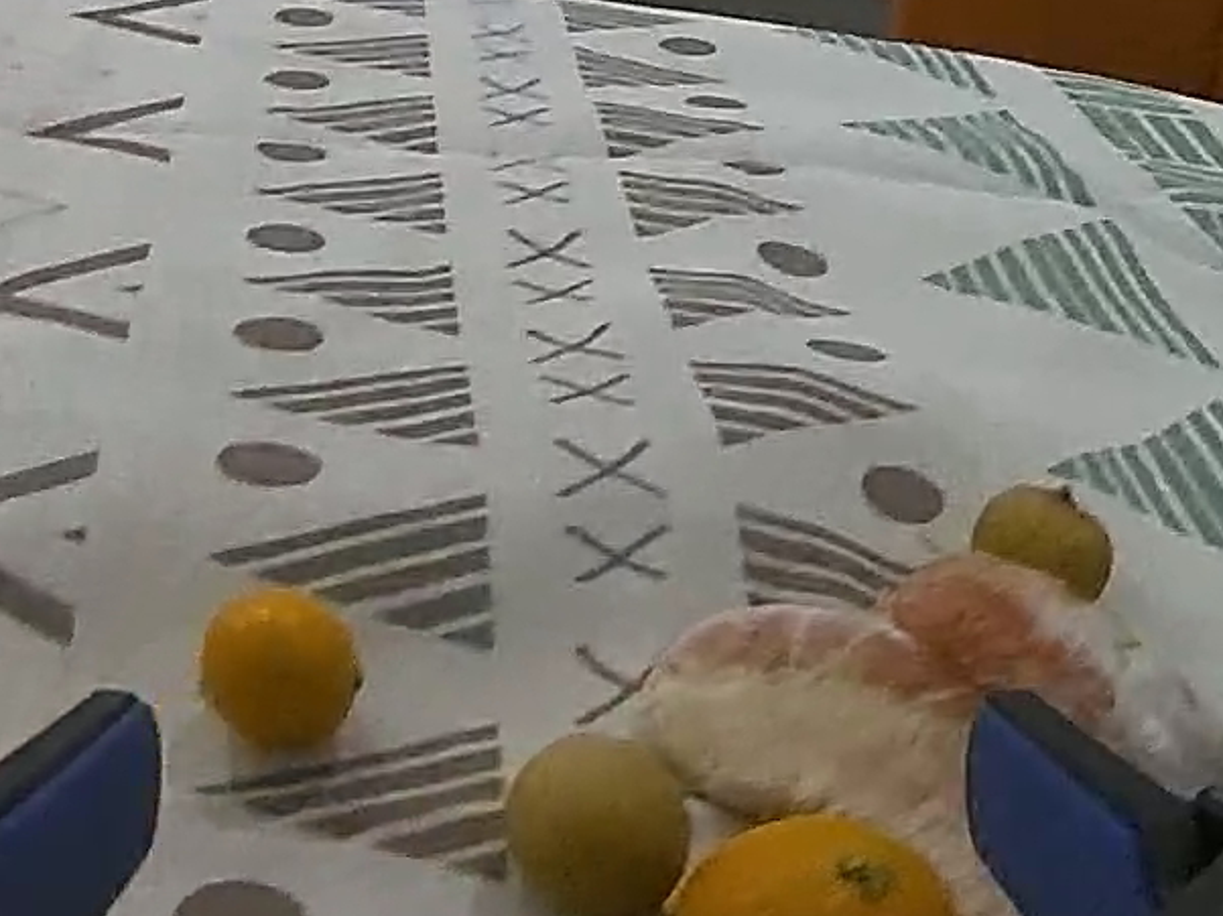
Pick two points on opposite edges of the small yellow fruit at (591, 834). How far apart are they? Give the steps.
Physical size ≈ 2.5 cm
Edges: (536, 890), (664, 762)
Size in pixels = √((664 - 536)² + (890 - 762)²) = 181 px
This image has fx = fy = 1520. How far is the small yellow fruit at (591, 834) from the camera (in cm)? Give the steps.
Distance = focal length × physical size / size in pixels = 1520 × 2.5 / 181 = 21.0 cm
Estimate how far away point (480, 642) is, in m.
0.246
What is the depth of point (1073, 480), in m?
0.302
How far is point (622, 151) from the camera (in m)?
0.406
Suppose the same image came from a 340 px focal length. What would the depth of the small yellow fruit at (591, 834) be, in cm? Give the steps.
Distance = focal length × physical size / size in pixels = 340 × 2.5 / 181 = 4.7 cm
